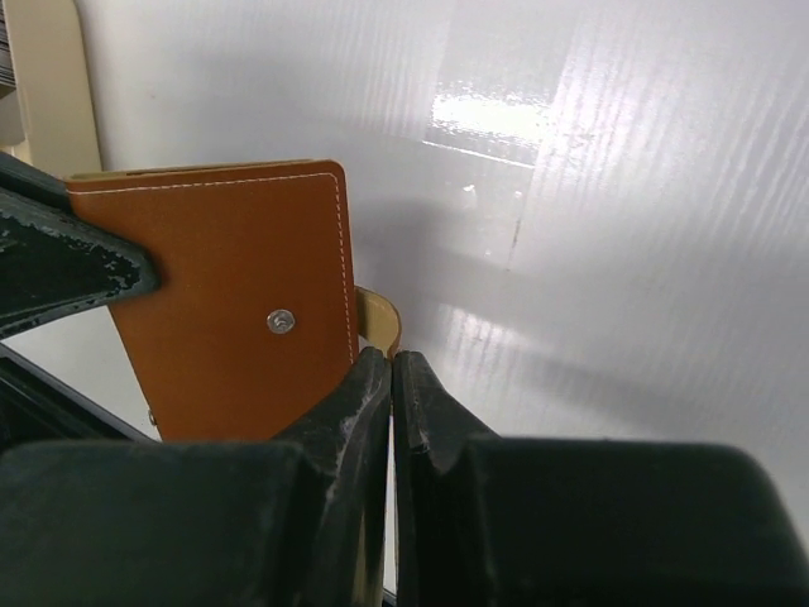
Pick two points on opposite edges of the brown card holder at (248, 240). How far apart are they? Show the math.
Physical size ≈ 7.9 cm
Opposite edges: (118, 327), (349, 239)
Size in the image = √((349 − 118)² + (327 − 239)²) = 247 px
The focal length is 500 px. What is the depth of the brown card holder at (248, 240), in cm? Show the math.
Distance from the camera = focal length × physical size ÷ size in the image = 500 × 7.9 ÷ 247 = 16.0 cm
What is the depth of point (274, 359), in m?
0.170
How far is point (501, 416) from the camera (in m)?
0.212
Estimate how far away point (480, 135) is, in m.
0.198
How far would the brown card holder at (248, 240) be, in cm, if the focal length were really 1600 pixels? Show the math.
Distance from the camera = focal length × physical size ÷ size in the image = 1600 × 7.9 ÷ 247 = 51.2 cm
